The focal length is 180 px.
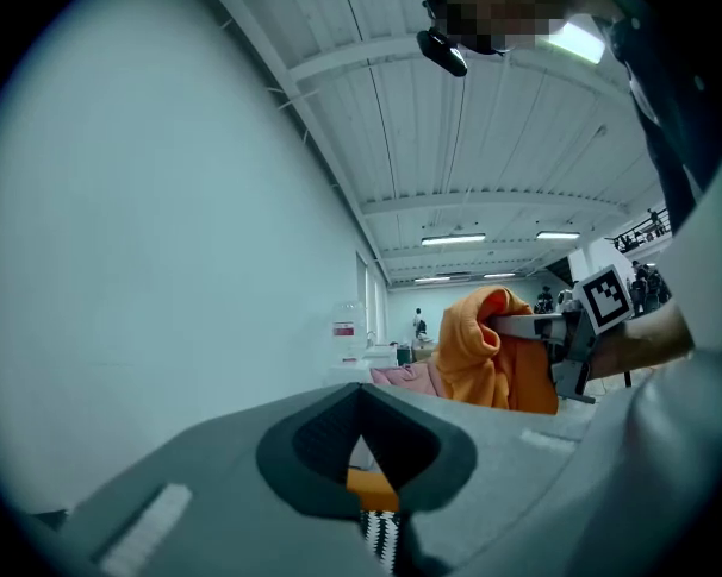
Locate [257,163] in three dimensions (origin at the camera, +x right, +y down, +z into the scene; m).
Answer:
(-0.562, -0.696, 0.797)

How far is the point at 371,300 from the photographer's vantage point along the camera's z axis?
392.6cm

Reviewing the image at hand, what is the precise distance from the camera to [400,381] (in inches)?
40.13

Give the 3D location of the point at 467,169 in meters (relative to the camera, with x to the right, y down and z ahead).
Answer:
(1.274, -1.432, 1.759)

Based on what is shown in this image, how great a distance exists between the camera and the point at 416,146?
155.5 centimetres

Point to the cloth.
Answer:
(493,344)

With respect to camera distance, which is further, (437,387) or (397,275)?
(397,275)

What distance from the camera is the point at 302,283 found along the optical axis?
1.182 metres

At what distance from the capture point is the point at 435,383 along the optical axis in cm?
111.4

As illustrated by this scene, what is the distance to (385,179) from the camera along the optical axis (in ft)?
6.685

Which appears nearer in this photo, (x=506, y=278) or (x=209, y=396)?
(x=209, y=396)

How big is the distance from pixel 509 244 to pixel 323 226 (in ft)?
13.304

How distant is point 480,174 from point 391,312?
3.543m

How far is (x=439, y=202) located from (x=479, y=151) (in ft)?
2.748

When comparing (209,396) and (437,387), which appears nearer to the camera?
(209,396)

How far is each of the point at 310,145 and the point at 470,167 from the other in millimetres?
1787

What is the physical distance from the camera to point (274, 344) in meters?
0.844

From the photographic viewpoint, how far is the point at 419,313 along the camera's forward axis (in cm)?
441.9
